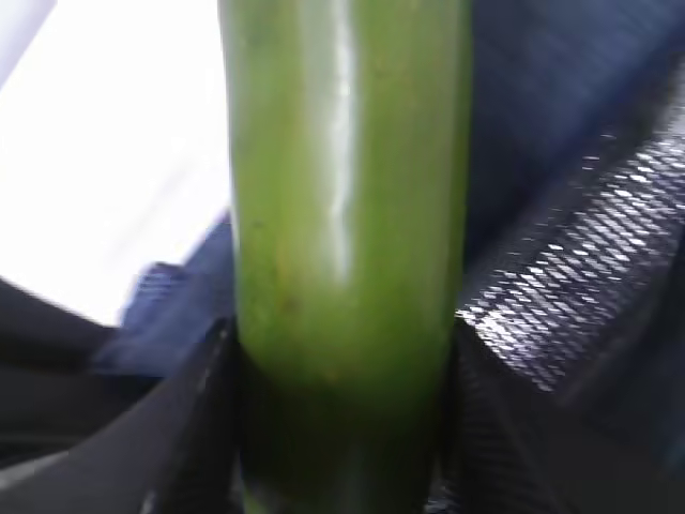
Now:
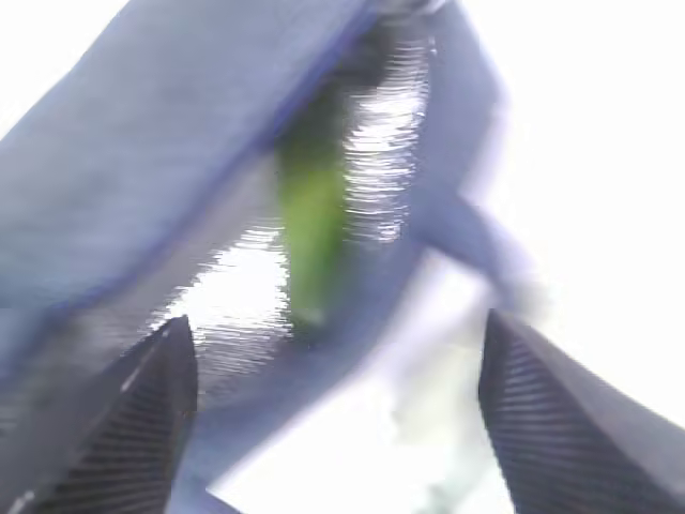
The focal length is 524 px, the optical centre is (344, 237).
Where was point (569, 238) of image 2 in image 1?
out of view
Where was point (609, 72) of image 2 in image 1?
out of view
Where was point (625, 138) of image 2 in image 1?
out of view
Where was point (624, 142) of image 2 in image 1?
out of view
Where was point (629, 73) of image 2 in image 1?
out of view
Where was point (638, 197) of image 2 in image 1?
out of view
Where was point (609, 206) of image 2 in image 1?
out of view
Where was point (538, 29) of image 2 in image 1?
out of view
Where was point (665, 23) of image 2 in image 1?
out of view
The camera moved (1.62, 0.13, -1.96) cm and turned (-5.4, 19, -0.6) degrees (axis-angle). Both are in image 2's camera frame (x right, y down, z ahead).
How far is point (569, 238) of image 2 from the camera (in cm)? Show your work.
Match in image 1: out of view, so can't triangulate
Estimated depth ~ 30.1 cm
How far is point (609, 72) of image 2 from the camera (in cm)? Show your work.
Match in image 1: out of view, so can't triangulate
Estimated depth ~ 30.2 cm
